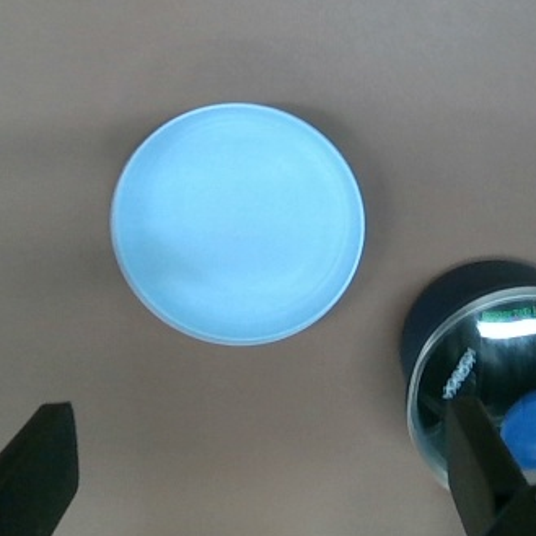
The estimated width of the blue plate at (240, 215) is 19.9 cm.
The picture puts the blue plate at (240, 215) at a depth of 51.4 cm.
